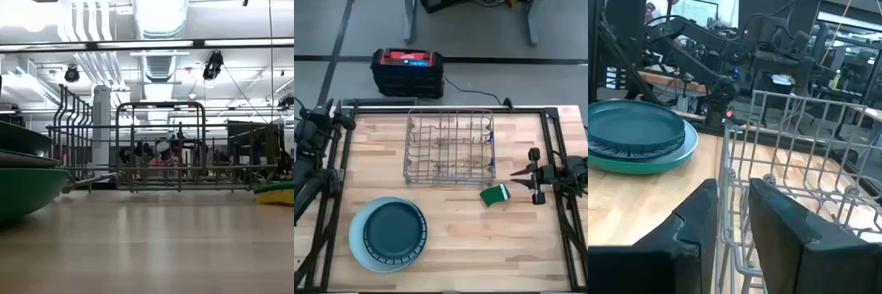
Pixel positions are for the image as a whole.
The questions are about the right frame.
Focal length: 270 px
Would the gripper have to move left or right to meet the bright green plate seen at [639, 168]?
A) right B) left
B
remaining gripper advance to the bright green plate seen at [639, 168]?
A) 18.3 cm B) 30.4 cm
B
